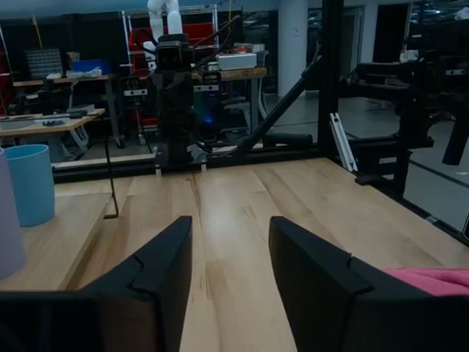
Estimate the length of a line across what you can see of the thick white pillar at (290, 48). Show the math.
Actual size ~ 38.9 cm
Edge pixels: (278, 48), (306, 48)
Apparent size = 306 - 278 = 28 px
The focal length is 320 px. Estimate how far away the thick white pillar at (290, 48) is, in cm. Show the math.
Depth = focal length * actual size / apparent size = 320 * 38.9 / 28 = 444.6 cm
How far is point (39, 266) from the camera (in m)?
0.335
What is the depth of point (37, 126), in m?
2.101
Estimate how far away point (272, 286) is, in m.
0.350
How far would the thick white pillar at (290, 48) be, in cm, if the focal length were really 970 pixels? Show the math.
Depth = focal length * actual size / apparent size = 970 * 38.9 / 28 = 1347.6 cm
